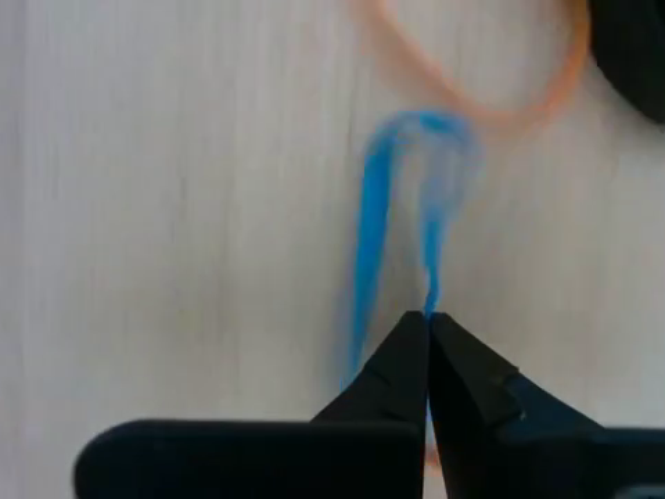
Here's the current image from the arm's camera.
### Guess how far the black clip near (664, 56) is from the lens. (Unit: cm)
The camera sees the black clip near (664, 56) at a depth of 9.2 centimetres.

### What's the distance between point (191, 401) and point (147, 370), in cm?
The Euclidean distance from point (191, 401) to point (147, 370) measures 1.3 centimetres.

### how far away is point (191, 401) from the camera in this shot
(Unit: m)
From the lens, point (191, 401) is about 0.115 metres away.

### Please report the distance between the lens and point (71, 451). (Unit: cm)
Point (71, 451) lies at roughly 11.6 centimetres from the camera.

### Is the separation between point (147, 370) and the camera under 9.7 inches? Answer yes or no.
Yes.

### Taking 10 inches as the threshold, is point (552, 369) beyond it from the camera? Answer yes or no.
No.

